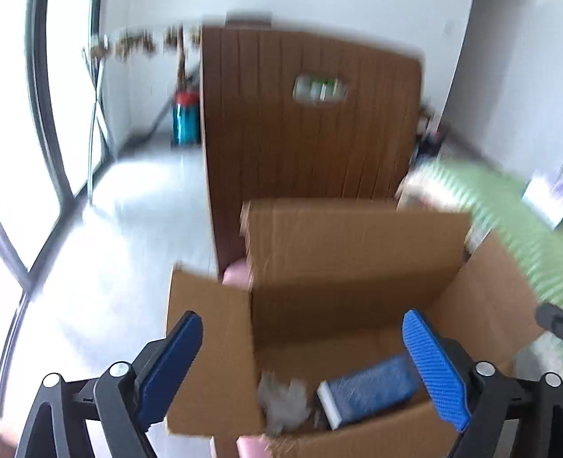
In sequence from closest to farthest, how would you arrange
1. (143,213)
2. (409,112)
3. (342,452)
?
(342,452) → (409,112) → (143,213)

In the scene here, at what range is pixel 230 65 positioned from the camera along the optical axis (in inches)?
14.01

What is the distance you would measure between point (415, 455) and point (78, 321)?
122.4cm

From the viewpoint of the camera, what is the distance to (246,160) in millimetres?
432

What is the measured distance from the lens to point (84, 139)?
138.0 centimetres

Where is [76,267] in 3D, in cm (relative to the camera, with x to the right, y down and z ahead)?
(-101.8, 17.6, 106.6)

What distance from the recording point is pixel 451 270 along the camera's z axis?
330 millimetres

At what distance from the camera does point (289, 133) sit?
428mm

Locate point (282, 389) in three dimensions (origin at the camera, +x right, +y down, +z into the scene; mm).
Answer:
(-2, 216, 326)

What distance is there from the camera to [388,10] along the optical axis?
5.312 feet

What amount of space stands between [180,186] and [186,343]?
1686mm

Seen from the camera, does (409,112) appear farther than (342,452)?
Yes

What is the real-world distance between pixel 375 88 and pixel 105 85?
205.6 centimetres

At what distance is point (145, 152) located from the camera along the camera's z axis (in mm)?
1963

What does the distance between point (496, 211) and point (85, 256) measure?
5.075 feet

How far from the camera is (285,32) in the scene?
1.172 feet

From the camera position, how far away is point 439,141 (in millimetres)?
1429

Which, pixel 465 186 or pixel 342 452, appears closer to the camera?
pixel 342 452

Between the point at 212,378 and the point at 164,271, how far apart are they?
41.47 inches

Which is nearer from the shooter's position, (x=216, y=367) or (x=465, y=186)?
(x=216, y=367)

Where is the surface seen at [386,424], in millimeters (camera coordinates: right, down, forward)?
(89, 172, 183)

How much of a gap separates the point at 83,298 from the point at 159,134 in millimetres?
1747

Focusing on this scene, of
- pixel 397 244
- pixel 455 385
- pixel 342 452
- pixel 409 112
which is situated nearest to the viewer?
pixel 455 385
